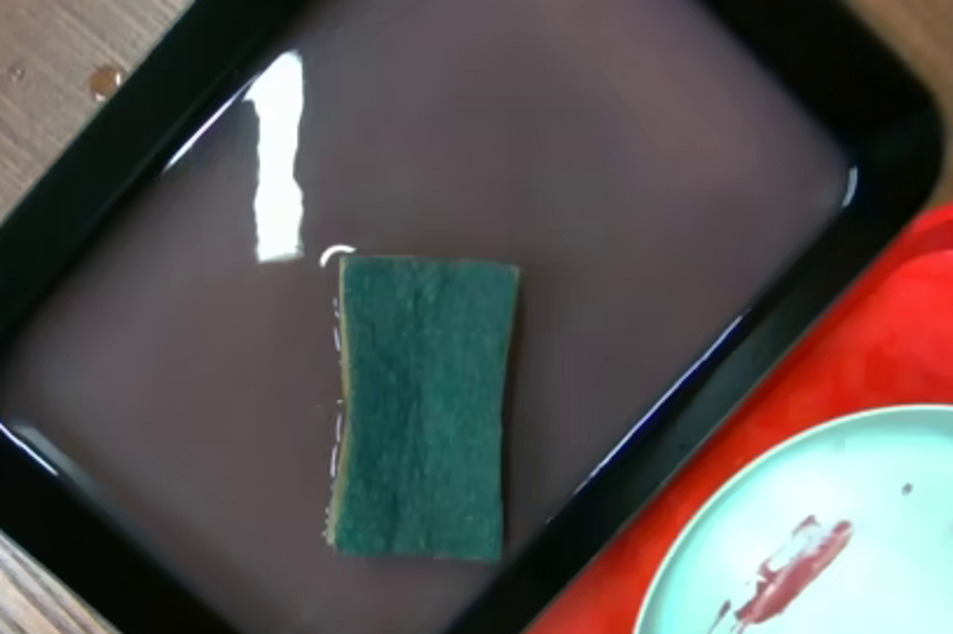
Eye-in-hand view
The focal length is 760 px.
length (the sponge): 9 centimeters.
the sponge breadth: 5 centimeters.
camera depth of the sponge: 22 centimeters.
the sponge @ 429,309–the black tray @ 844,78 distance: 14 centimeters.
